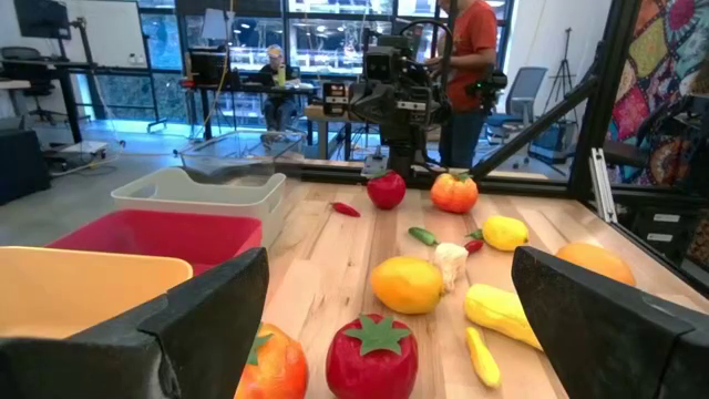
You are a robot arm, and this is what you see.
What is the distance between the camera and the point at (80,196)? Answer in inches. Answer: About 117.1 inches.
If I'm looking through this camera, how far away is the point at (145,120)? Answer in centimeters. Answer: The camera is 445.9 centimeters from the point at (145,120).
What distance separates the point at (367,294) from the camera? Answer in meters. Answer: 0.401 meters or so.
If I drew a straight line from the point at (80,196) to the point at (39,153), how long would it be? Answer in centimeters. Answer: Straight line: 57.1 centimeters.
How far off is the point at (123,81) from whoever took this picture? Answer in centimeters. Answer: The camera is 432.1 centimeters from the point at (123,81).
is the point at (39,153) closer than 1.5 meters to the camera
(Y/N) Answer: N
